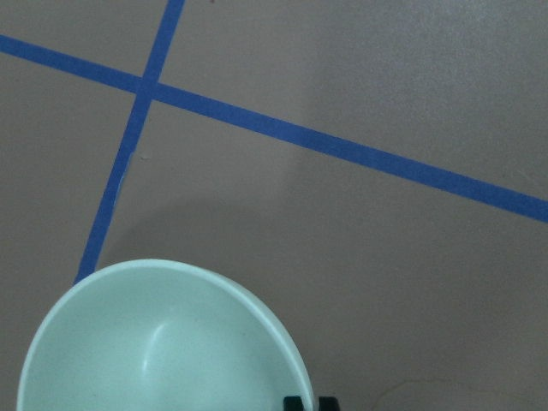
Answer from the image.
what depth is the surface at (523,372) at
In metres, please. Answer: I'd say 0.19 metres.
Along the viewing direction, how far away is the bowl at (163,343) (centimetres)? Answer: Roughly 21 centimetres from the viewpoint.
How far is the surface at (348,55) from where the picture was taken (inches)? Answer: I'd say 8 inches.
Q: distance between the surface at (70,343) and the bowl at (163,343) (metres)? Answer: Straight line: 0.04 metres.
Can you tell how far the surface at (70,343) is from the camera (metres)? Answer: The depth is 0.19 metres.
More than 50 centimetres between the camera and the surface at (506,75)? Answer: No.
